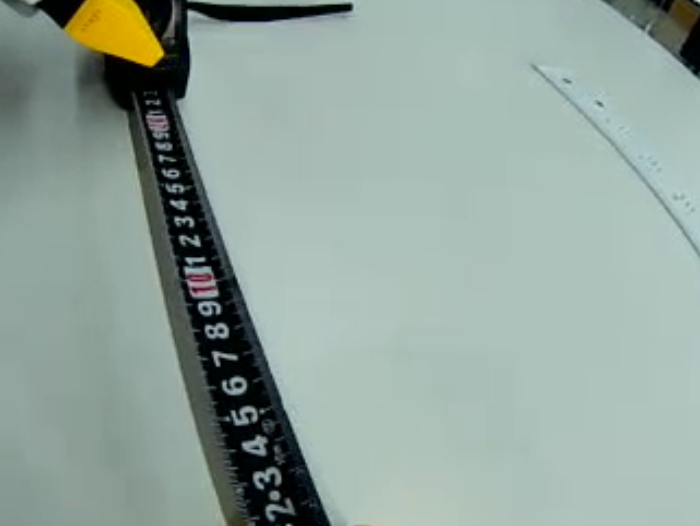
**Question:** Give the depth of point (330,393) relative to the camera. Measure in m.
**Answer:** That's 0.149 m.

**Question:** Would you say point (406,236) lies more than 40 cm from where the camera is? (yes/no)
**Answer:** No.

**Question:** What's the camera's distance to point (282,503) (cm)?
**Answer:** About 10.9 cm.

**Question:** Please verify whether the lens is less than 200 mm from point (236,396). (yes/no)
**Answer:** Yes.

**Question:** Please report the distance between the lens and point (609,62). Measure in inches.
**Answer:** The depth is 18.2 in.

